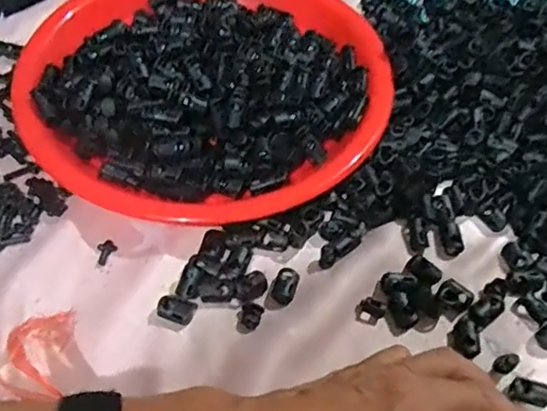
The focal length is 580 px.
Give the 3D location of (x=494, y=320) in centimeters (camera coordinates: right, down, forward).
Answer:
(13.1, 6.9, 34.0)

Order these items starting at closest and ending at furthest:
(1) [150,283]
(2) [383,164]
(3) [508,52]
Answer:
1. (1) [150,283]
2. (2) [383,164]
3. (3) [508,52]

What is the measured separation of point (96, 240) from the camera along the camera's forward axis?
0.359m

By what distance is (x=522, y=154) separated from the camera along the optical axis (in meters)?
0.395

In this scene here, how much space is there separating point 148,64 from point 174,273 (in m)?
0.151

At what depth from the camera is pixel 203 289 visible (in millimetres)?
341

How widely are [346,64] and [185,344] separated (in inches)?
9.21

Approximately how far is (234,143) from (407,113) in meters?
0.126

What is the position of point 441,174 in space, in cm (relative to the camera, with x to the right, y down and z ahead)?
(11.3, -2.0, 39.6)

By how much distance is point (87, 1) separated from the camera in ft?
1.513

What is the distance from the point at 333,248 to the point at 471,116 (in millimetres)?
144

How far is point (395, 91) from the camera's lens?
16.44 inches

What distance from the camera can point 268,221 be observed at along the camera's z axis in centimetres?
36.4

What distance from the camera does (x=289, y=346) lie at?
12.53 inches

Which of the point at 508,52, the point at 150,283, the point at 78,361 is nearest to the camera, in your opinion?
the point at 78,361

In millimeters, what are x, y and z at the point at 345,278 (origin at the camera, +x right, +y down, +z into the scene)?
(43, 44, 345)

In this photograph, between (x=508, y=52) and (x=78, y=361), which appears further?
(x=508, y=52)

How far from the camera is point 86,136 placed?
0.385 m

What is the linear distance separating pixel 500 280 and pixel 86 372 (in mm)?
248

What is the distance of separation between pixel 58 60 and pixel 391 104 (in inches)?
9.45

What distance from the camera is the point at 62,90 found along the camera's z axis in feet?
1.311

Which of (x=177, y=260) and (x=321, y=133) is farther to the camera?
(x=321, y=133)
